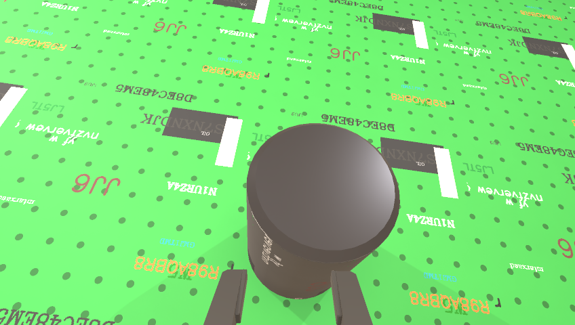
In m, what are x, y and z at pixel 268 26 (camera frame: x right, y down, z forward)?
(-0.023, -0.160, 0.376)

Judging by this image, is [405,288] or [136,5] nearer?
[405,288]

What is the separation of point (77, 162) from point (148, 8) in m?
0.21

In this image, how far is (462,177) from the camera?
293 millimetres

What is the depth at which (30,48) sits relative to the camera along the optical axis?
32.1 centimetres

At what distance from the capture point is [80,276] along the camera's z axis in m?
0.22

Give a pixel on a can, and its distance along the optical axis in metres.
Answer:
(316, 207), 0.142 metres

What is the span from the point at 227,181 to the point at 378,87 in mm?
192

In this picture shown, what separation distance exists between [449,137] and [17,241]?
0.37 metres

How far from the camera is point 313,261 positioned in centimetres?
13.5

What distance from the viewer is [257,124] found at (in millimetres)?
301

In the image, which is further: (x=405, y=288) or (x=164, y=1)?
(x=164, y=1)

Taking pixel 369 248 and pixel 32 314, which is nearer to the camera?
pixel 369 248

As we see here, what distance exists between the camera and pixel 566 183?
0.988 feet

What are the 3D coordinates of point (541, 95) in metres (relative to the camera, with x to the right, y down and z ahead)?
(0.288, -0.076, 0.363)

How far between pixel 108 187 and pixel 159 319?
0.362 ft

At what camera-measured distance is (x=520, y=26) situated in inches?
16.93

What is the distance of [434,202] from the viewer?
0.907ft
